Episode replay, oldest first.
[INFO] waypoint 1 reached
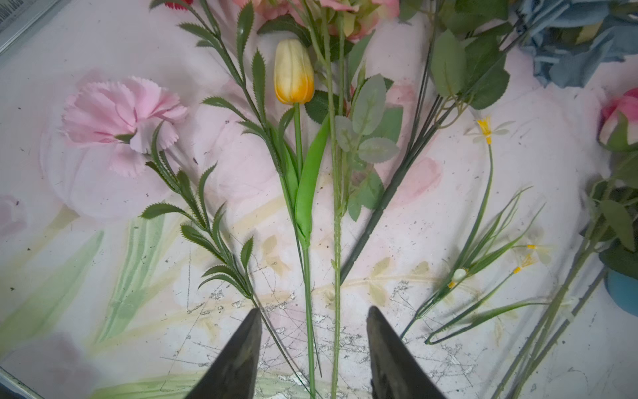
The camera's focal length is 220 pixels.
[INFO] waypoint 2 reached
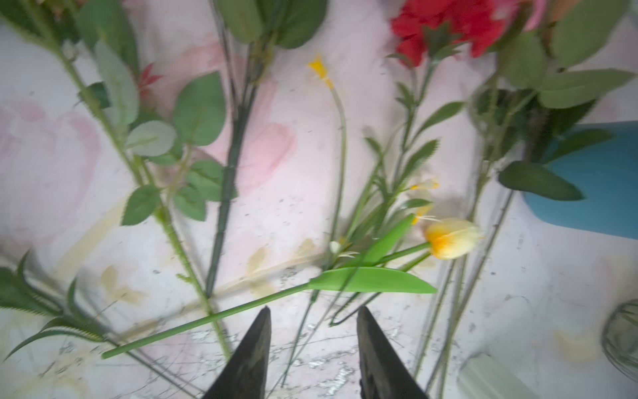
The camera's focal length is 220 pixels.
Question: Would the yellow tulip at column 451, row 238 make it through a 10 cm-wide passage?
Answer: Yes

